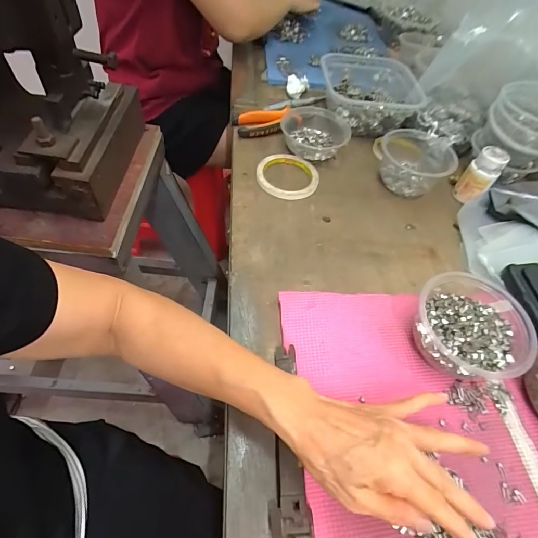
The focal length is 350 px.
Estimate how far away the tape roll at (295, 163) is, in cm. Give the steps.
Edge pixels: (256, 177), (319, 177)
True size: about 10.0 cm
Apparent size = 319 - 256 = 63 px
Depth = focal length * true size / apparent size = 350 * 10.0 / 63 = 55.6 cm
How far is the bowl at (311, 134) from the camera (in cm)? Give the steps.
Edge pixels: (282, 132), (351, 132)
True size: about 11.9 cm
Apparent size = 351 - 282 = 69 px
Depth = focal length * true size / apparent size = 350 * 11.9 / 69 = 60.4 cm
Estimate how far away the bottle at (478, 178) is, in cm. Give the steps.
Edge pixels: (501, 148), (458, 201)
True size: about 10.7 cm
Apparent size = sqrt((501 - 458)^2 + (201 - 148)^2) = 68 px
Depth = focal length * true size / apparent size = 350 * 10.7 / 68 = 55.1 cm
